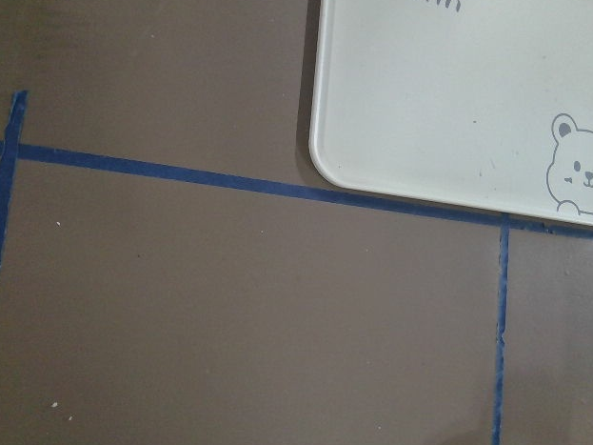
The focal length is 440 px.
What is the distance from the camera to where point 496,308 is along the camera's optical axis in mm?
400

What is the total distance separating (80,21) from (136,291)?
0.612ft

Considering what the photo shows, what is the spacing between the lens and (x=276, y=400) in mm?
326

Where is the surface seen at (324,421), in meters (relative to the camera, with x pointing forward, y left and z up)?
(0.338, -0.021, -0.152)

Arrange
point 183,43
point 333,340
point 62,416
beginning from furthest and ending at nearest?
point 333,340 → point 183,43 → point 62,416

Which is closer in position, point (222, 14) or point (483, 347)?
point (222, 14)

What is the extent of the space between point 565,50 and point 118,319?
48.6 centimetres

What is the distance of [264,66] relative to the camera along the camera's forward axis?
1.120ft

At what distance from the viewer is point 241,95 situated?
0.33m

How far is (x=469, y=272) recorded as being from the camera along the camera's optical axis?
39.2 cm

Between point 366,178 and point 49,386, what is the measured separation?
0.27 meters

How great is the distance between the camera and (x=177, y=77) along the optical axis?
12.56 inches

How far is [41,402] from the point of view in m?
0.28

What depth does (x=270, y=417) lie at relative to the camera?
0.32m

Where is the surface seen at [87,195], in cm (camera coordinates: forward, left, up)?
(29.4, 13.9, 1.8)

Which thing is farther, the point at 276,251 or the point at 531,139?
the point at 531,139

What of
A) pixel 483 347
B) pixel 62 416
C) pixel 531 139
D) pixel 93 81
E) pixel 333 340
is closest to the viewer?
pixel 62 416

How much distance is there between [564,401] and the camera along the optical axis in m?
0.42

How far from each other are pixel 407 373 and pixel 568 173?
0.26 m

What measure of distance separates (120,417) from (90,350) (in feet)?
0.16

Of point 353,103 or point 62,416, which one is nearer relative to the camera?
point 62,416

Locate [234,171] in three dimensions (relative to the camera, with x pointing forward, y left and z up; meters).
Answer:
(0.328, 0.046, 0.038)

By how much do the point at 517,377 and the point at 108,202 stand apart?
1.237 ft
